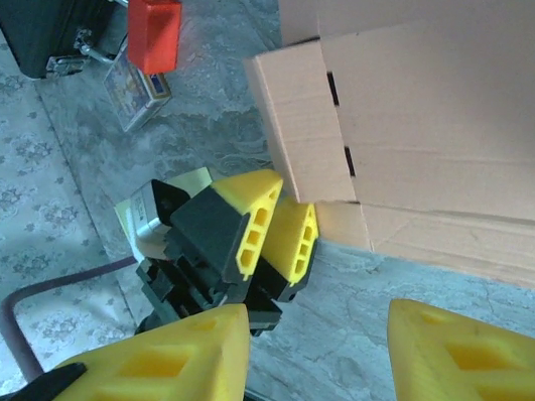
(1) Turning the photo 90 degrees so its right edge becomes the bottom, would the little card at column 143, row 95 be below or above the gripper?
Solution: Above.
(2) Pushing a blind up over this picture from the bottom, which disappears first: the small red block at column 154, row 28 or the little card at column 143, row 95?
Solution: The little card.
